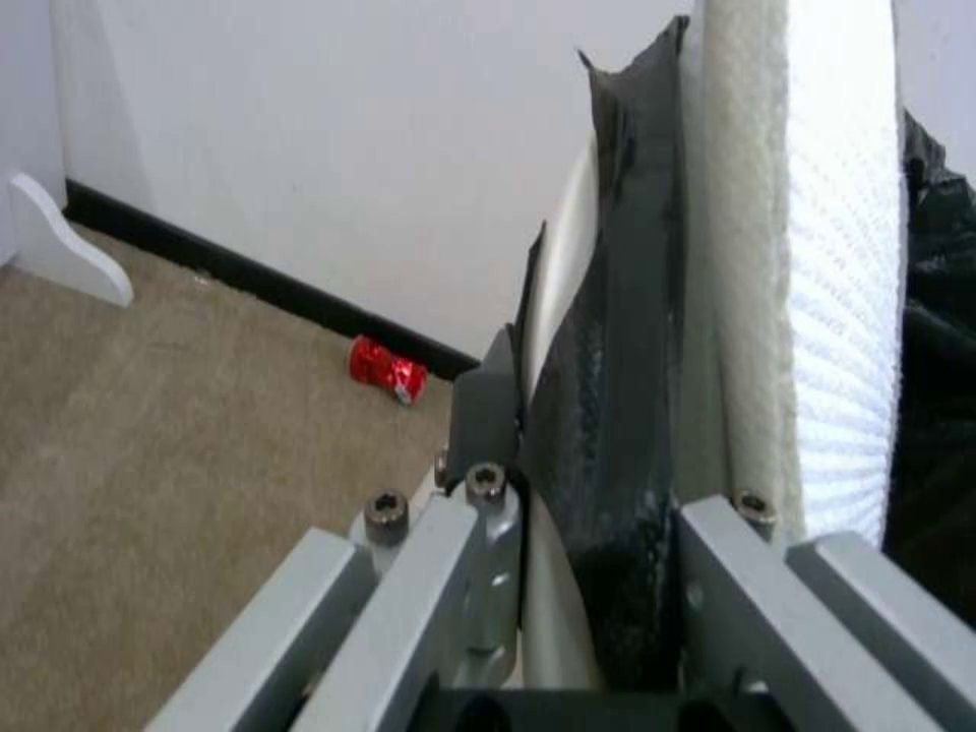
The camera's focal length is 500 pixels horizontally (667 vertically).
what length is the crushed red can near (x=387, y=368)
132 mm.
